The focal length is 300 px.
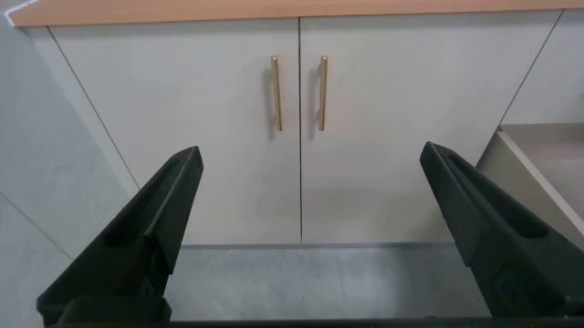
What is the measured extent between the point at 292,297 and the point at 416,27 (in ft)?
2.48

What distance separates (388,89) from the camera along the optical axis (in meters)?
0.53

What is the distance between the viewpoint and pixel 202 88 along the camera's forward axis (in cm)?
51.4

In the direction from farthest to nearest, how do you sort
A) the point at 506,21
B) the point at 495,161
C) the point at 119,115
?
the point at 495,161 > the point at 119,115 > the point at 506,21

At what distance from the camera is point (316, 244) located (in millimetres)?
952

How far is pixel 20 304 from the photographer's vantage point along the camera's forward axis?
1.421ft

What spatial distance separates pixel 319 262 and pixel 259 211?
0.999ft

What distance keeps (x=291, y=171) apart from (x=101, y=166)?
1.320 feet

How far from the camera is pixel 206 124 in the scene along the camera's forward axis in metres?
0.57

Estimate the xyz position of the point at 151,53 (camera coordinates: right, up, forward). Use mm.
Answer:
(-223, 183, 466)

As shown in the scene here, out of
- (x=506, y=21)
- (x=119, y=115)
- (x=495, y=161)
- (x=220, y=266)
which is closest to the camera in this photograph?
(x=506, y=21)

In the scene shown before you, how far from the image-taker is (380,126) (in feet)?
1.91

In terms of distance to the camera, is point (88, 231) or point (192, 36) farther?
point (88, 231)

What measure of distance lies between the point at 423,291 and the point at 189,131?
80.5 centimetres

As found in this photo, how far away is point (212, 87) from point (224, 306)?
2.120 ft

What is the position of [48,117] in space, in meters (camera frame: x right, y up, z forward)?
(-0.404, 0.084, 0.481)

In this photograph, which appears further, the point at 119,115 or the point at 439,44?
the point at 119,115

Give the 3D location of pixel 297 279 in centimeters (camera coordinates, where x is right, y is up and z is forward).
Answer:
(2.0, -34.5, 90.1)

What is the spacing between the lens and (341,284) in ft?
2.92

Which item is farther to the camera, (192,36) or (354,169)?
(354,169)

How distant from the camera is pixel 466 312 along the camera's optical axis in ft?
2.73

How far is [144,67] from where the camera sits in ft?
1.58

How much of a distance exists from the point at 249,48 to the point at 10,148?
0.38 meters
